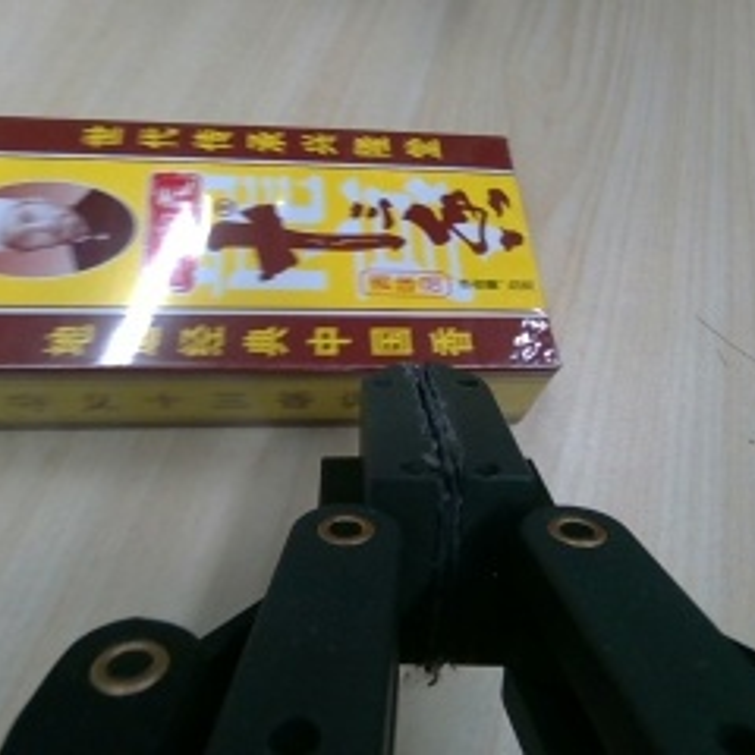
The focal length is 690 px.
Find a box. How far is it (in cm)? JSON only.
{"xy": [143, 275], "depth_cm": 12.1}
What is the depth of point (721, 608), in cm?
13.0
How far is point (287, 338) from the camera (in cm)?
11.9
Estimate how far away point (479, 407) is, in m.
0.090
